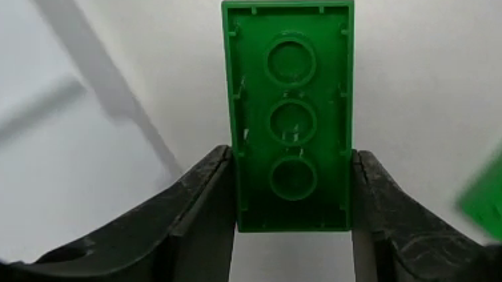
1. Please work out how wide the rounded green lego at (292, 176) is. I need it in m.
0.014 m
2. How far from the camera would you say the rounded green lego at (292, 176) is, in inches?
5.9 in
